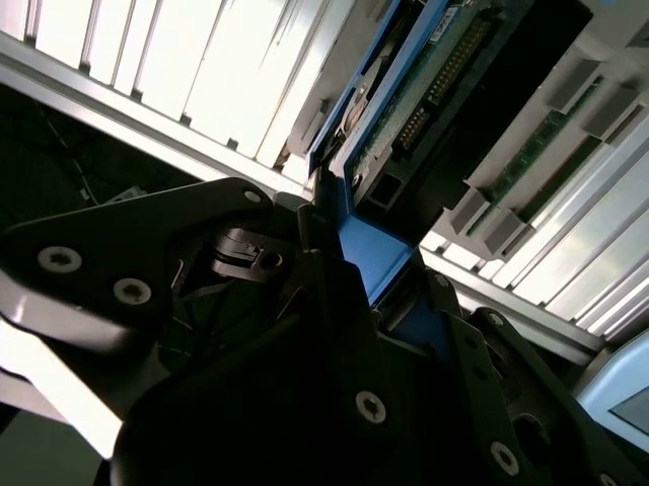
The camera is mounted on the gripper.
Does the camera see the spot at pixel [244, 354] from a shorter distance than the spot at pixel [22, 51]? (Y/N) Y
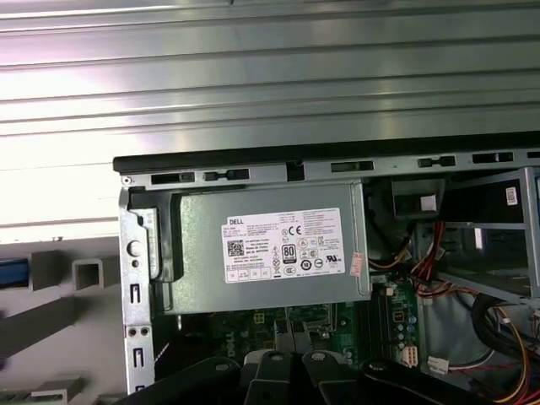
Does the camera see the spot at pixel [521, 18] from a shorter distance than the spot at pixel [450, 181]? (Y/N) N
